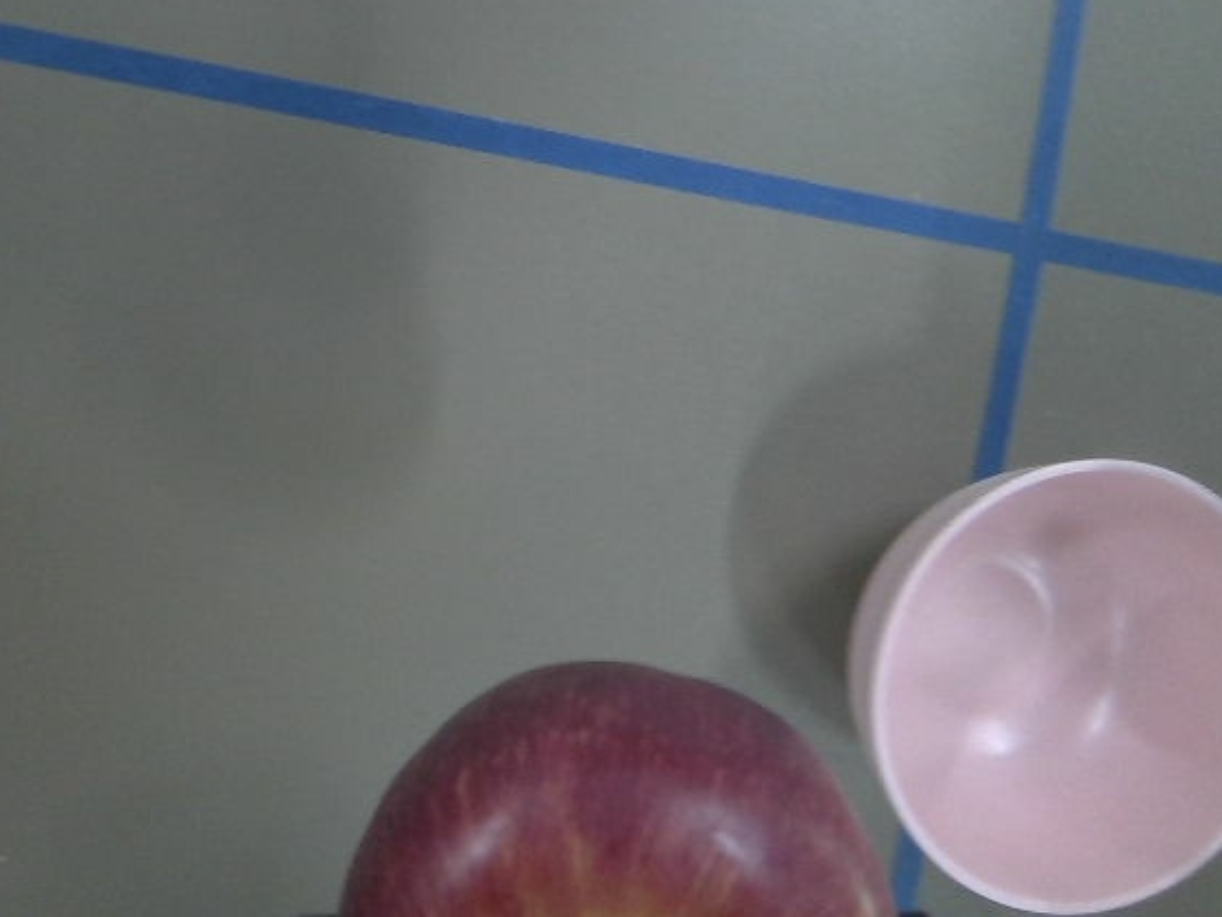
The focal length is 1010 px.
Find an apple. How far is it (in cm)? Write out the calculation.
Position in the image: (618, 800)
Edges: (389, 789), (836, 789)
Apparent span = 836 - 389 = 447 px
Actual span ~ 6.2 cm
Distance = focal length * actual span / apparent span = 1010 * 6.2 / 447 = 14.0 cm
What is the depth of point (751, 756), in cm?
13.6
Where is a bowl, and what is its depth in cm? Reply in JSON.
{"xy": [1061, 688], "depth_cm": 31.0}
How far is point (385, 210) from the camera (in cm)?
29.9
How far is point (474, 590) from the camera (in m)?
0.31
